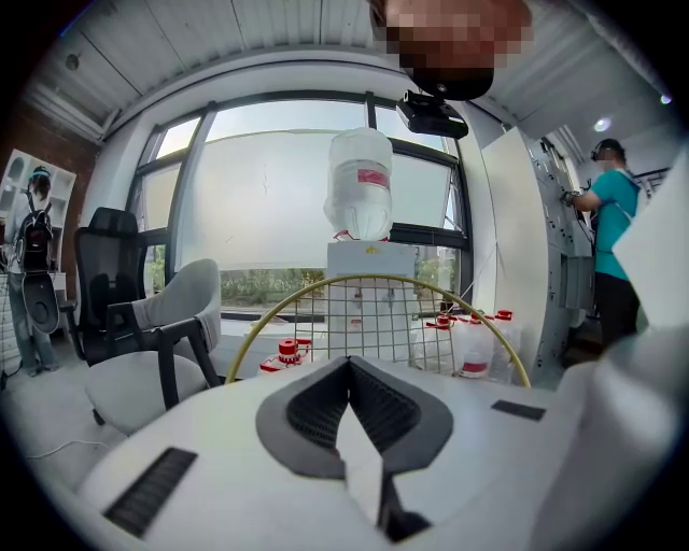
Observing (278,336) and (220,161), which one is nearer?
(278,336)

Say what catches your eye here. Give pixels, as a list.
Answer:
- water dispenser (361, 195)

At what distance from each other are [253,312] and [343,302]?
95.7 centimetres

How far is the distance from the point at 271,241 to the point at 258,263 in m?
0.189

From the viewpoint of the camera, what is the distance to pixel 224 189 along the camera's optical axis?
106.0cm

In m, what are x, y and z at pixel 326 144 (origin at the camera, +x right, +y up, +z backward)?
(-0.157, 1.106, -1.135)

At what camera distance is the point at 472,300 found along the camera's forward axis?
47.78 inches

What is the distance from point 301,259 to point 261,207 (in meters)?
0.529

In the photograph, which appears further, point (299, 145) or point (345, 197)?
point (299, 145)

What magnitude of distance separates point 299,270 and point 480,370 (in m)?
1.371

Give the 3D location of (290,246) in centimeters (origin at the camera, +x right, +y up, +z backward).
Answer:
(-40.8, 21.8, -115.0)

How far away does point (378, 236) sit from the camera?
605 mm

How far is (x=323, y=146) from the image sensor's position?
1133 millimetres

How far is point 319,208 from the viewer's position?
115.9 centimetres

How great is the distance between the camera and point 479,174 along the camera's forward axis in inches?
40.09

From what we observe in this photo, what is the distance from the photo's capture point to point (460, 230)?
126.9 cm

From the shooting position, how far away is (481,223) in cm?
108.6
